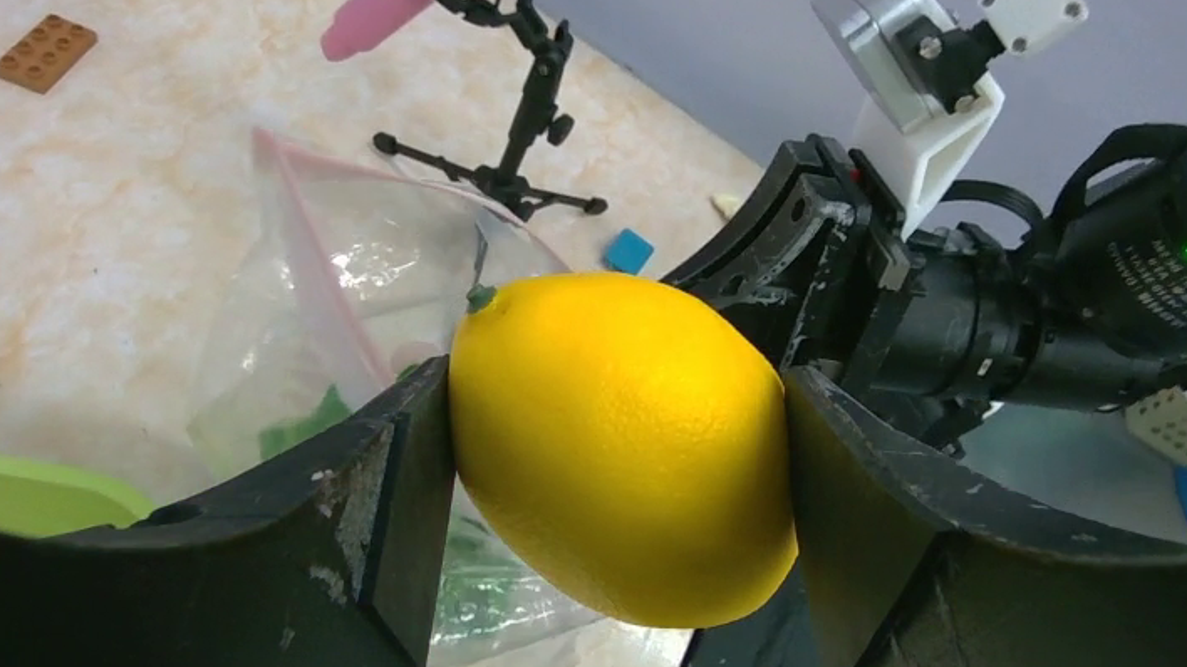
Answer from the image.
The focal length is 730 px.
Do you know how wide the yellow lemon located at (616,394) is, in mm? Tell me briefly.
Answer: Close to 58 mm.
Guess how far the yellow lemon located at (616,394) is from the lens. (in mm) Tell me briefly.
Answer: Somewhere near 118 mm.
